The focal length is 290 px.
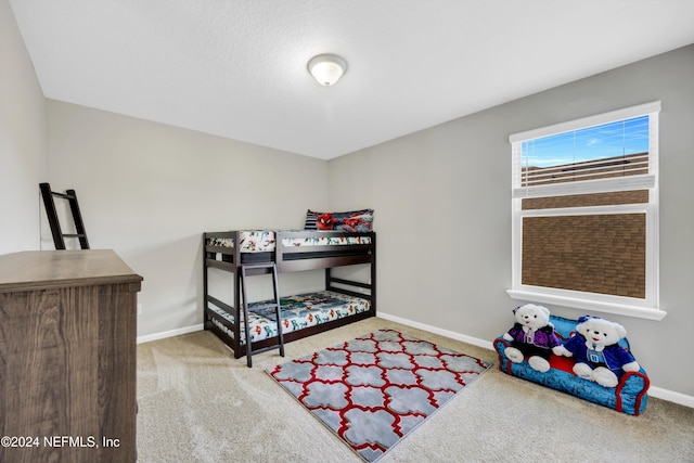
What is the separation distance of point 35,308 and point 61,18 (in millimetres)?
1881

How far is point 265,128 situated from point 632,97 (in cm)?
317

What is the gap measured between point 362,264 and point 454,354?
5.28 ft

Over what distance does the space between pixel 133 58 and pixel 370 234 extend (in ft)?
9.18

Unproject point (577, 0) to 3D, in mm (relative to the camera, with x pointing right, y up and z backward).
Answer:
(1190, 1193, -1499)

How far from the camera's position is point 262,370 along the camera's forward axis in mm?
2361

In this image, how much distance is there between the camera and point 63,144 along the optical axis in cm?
259

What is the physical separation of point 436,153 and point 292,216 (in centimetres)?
213

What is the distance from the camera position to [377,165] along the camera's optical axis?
3803 mm

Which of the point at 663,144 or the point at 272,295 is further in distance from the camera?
the point at 272,295

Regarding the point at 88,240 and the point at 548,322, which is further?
the point at 88,240

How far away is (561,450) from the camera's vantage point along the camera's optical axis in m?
1.52

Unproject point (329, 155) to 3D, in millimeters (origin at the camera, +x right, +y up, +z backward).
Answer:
(-268, 1139, -4355)

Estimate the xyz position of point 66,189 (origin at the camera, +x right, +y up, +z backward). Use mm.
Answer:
(-2502, 378, -2592)

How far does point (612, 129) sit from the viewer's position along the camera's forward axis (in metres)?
2.17

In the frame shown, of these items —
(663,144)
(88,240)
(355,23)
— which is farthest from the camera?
(88,240)

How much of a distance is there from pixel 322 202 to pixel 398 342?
2441 mm

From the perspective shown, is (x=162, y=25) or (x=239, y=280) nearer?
(x=162, y=25)

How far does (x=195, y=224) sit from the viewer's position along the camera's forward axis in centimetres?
328

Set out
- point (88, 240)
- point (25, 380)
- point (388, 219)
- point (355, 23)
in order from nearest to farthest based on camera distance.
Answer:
1. point (25, 380)
2. point (355, 23)
3. point (88, 240)
4. point (388, 219)

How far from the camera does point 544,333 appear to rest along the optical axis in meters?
2.14

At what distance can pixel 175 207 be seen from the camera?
10.3 feet

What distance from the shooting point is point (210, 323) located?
320 cm
